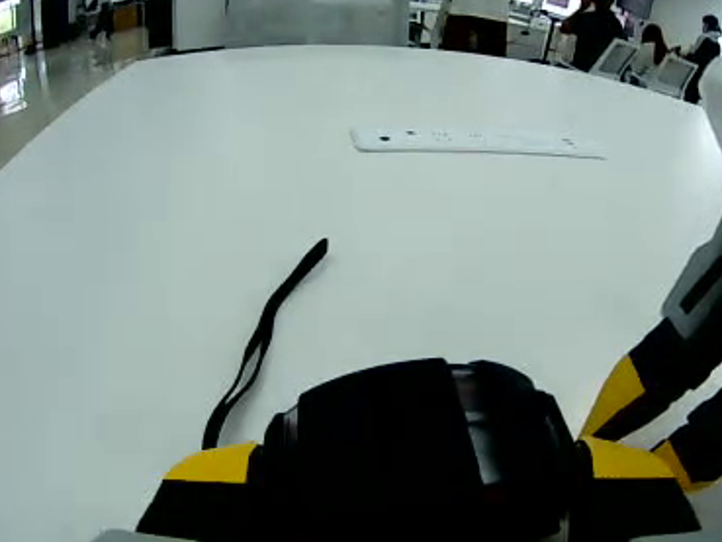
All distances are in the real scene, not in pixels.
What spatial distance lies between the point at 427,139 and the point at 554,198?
0.147 metres

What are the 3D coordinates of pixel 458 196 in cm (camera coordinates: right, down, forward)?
(7.6, -5.9, 31.7)

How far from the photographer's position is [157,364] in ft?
0.601

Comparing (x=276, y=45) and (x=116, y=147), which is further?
(x=276, y=45)

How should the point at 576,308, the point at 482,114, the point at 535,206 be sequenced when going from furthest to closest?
1. the point at 482,114
2. the point at 535,206
3. the point at 576,308

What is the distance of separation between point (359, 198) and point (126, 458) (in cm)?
23.4

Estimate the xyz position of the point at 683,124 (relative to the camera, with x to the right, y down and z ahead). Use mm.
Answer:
(747, -356, 711)

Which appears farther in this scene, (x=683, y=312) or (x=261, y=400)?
(x=261, y=400)

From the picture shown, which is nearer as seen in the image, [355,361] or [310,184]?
[355,361]

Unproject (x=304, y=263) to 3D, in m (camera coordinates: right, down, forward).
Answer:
(-0.032, -0.004, 0.232)

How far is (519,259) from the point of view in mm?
258

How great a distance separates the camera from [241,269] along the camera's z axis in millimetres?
241

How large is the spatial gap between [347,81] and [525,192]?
37.5cm

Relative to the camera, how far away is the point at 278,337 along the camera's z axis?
0.201m

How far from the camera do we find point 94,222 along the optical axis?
0.902 feet

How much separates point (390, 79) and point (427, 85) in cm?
6.0

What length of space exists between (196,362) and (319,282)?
8.3cm

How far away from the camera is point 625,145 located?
48.1cm

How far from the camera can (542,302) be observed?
0.226m

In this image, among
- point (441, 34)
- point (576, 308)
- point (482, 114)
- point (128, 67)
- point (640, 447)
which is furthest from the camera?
point (441, 34)

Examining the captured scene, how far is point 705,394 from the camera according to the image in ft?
0.544

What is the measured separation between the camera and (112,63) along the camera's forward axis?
12.161ft

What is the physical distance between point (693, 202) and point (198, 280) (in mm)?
503
